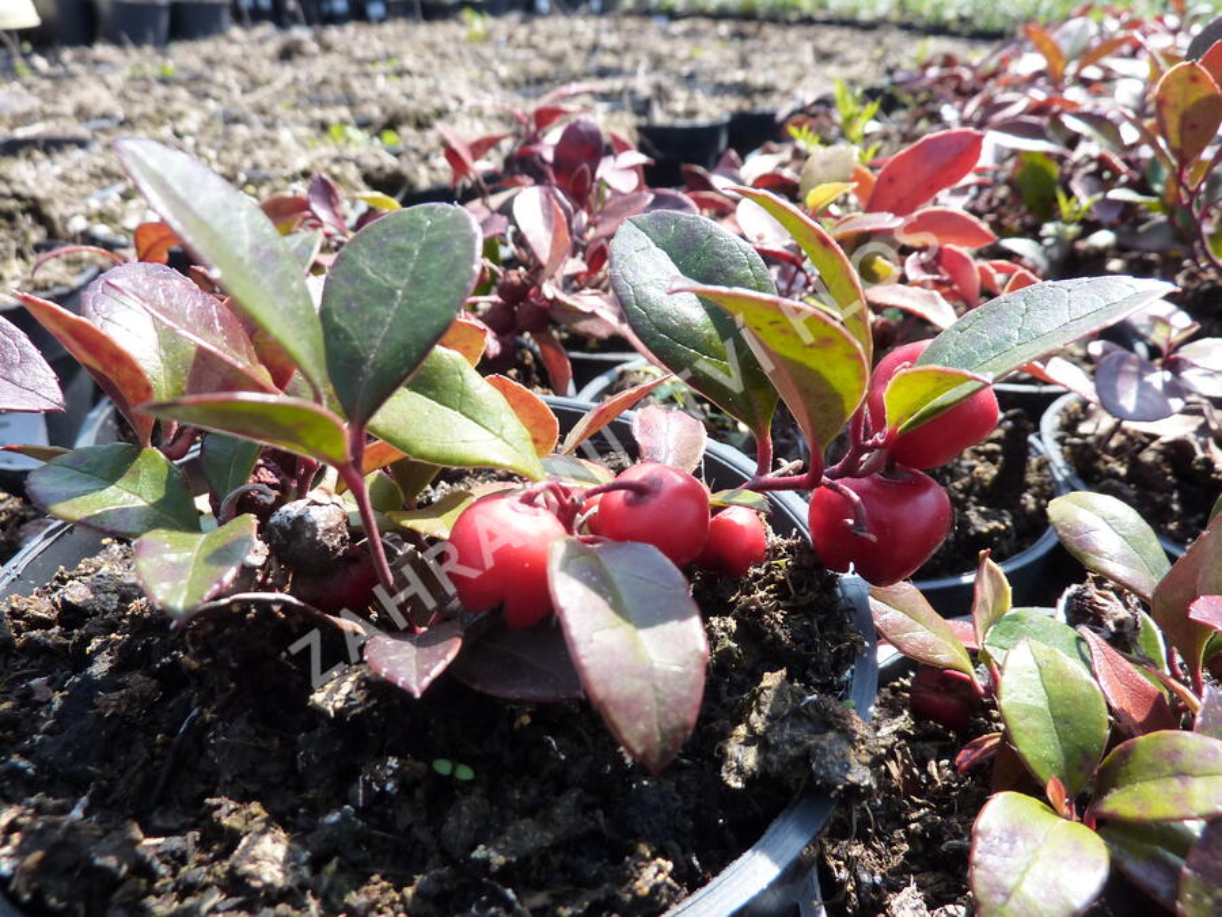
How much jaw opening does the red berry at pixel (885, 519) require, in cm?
1.0 cm.
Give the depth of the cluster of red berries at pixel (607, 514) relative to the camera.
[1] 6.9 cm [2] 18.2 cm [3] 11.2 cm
3
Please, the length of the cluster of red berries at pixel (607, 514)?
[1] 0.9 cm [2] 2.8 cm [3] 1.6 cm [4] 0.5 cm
2
